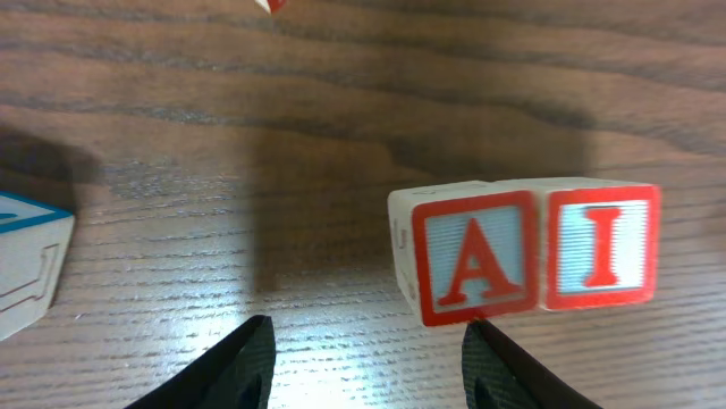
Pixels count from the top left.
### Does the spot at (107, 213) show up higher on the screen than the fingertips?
yes

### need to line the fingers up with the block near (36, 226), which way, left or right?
left

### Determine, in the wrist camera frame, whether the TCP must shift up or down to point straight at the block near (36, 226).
up

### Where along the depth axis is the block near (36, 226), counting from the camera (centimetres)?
8.5 cm

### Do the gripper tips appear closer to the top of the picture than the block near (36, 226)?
no

